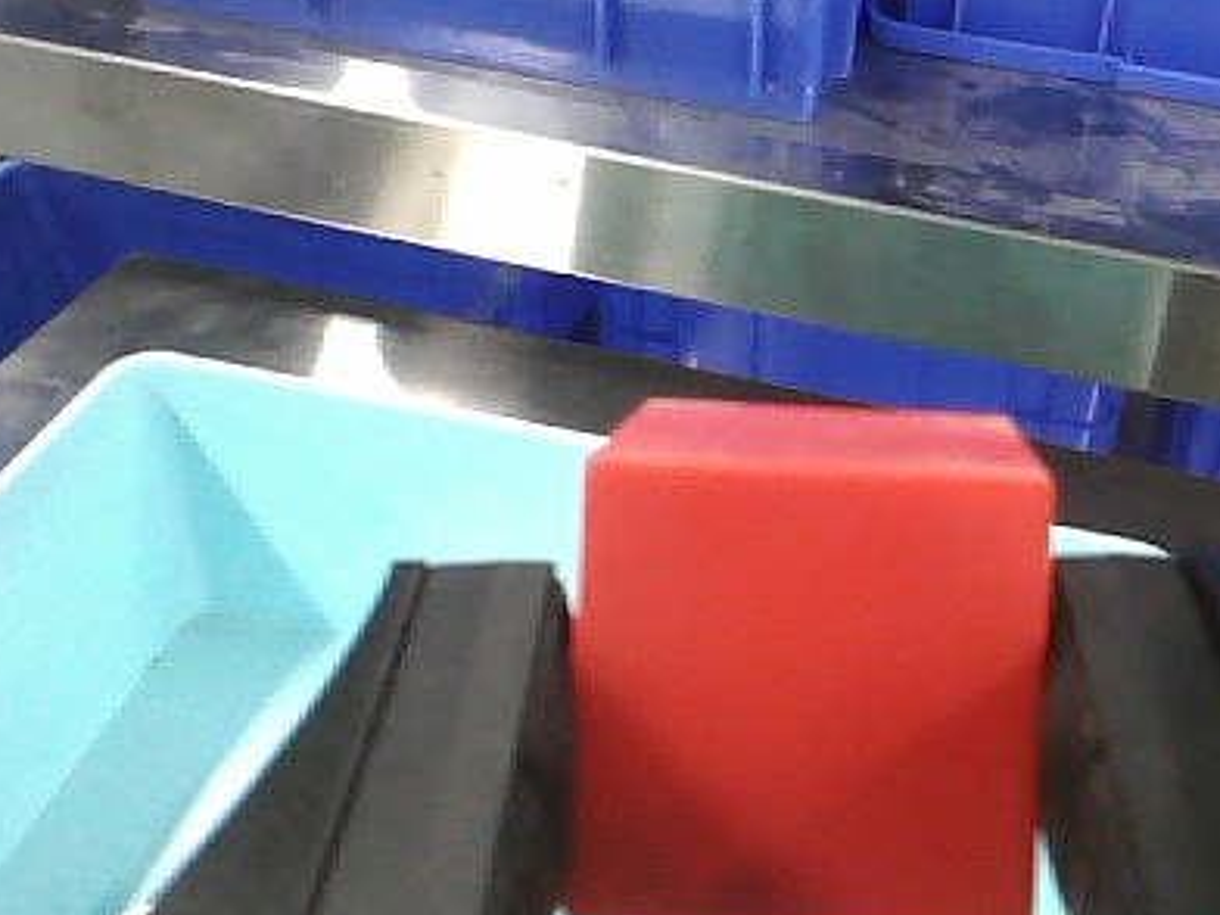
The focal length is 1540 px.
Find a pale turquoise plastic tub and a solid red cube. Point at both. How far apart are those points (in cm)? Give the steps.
Pale turquoise plastic tub: pixel (60, 698), depth ≈ 44.0 cm
Solid red cube: pixel (813, 583), depth ≈ 10.9 cm
Offset in the image plane ≈ 23.4 cm
Depth offset = 44.0 − 10.9 = 33.1 cm
Total distance = √(offset in the image plane² + depth offset²) = √(23.4² + 33.1²) = 40.5 cm
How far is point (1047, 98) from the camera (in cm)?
67.2
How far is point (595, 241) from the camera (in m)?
0.595
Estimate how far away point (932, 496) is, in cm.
10.8
